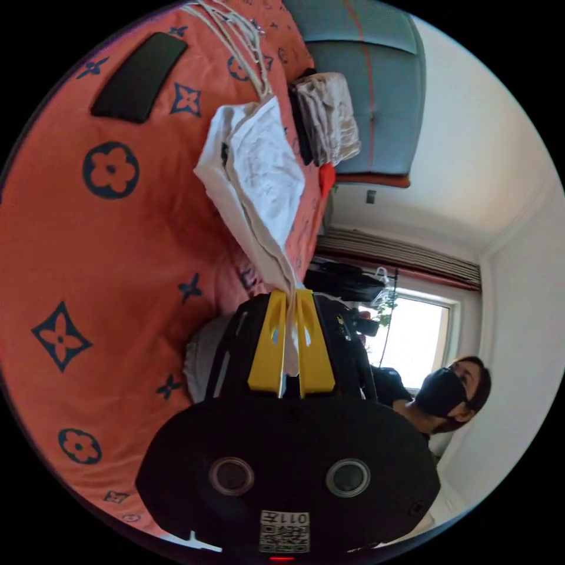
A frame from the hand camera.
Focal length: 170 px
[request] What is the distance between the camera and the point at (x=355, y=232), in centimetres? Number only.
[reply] 178.2
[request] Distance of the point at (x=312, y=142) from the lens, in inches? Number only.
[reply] 17.7
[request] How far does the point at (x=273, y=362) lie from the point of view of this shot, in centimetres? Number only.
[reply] 7.1
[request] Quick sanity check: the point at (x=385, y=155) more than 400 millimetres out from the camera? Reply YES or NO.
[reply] YES
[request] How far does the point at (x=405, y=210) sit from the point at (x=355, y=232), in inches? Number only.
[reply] 24.6
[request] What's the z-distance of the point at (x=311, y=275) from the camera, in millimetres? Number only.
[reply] 1489
